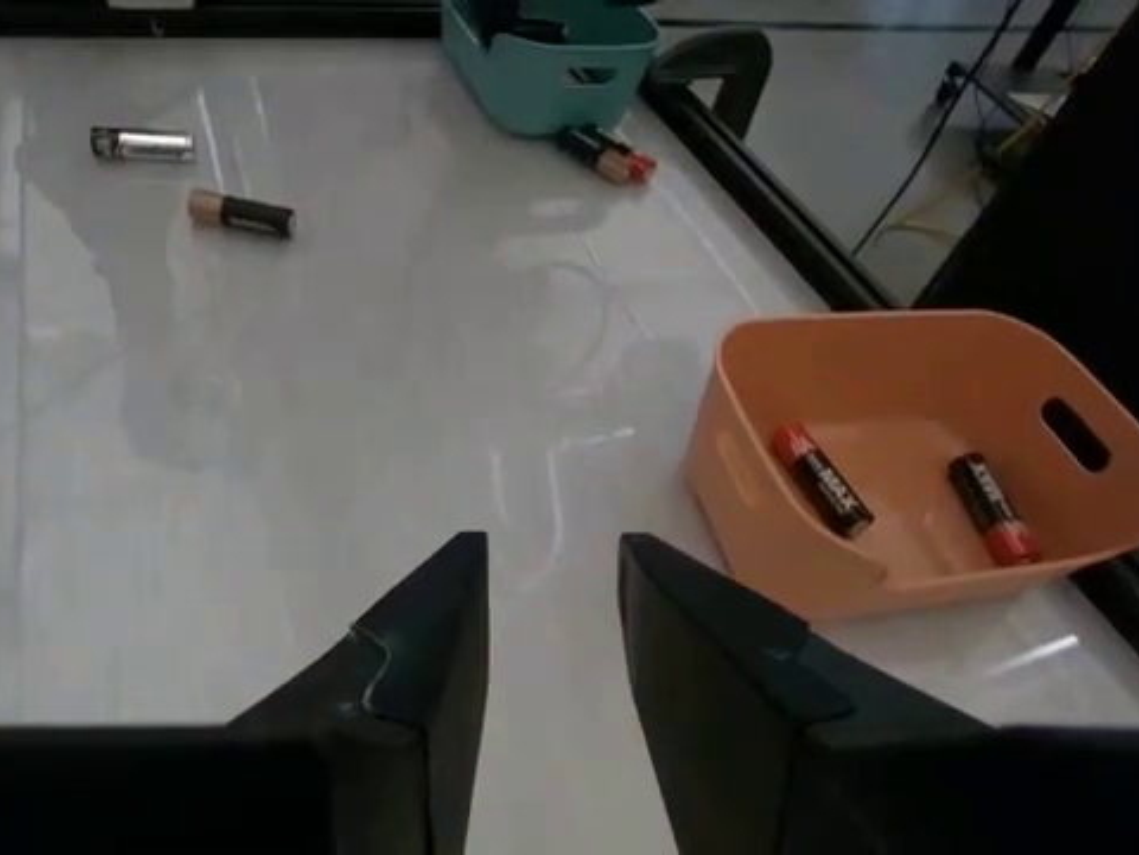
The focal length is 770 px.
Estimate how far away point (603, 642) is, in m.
0.253
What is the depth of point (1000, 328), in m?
0.300
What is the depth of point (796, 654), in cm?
6.9
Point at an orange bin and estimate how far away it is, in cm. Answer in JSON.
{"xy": [933, 464], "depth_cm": 32.0}
